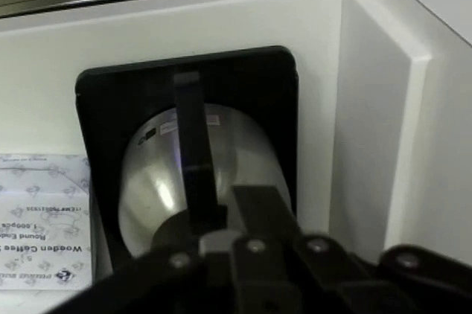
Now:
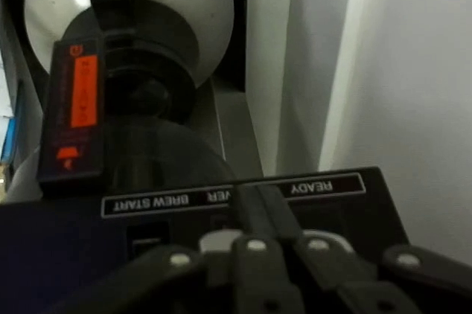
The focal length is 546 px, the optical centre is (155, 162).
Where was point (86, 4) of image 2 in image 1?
[175, 210]
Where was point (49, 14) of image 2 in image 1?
[145, 216]
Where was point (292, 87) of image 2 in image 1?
hidden
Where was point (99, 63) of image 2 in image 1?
hidden
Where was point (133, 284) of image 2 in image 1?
on the gripper
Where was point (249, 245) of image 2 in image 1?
on the gripper
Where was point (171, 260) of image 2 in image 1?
on the gripper
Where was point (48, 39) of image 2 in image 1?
[141, 234]
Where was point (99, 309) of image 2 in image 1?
on the gripper
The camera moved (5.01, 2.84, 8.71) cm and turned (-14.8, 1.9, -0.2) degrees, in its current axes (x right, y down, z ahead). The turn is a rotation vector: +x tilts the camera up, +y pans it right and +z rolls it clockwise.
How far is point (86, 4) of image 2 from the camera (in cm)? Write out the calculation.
In image 1: (175, 210)
Lens distortion: small
Corrected for the turn = (175, 210) rotated by (14.8, -1.9, 0.2) degrees = (157, 68)
Parallax in x = 157 - 86 = 71 px
Pixels from centre = 157 - 155 = 2 px
Depth = (focal length × move right - pixels from centre × move ahead) / parallax = (546 × 5.01 - 2 × 8.71) / 71 = (2735.46 - 17.42) / 71 = 2718.04 / 71 = 38.3 cm
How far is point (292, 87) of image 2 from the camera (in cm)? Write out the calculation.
In image 1: hidden, so can't triangulate
Depth ≈ 56.3 cm
